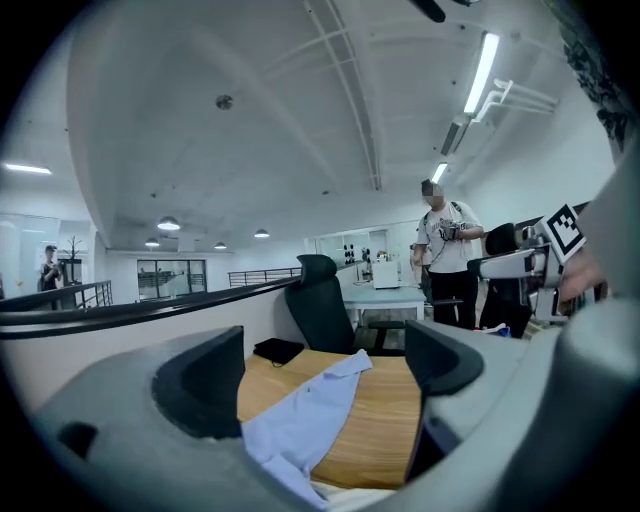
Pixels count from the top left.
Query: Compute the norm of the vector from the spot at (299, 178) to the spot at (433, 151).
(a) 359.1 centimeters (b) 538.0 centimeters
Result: (a)
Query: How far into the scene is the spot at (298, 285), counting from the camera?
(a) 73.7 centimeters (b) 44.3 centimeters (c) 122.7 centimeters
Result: (a)
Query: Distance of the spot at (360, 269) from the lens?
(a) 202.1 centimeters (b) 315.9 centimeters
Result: (b)
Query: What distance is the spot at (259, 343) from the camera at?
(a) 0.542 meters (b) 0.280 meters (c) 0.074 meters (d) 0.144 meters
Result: (a)
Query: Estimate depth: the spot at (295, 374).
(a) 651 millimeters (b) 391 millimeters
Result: (b)
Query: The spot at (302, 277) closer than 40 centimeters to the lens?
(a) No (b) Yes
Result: (a)
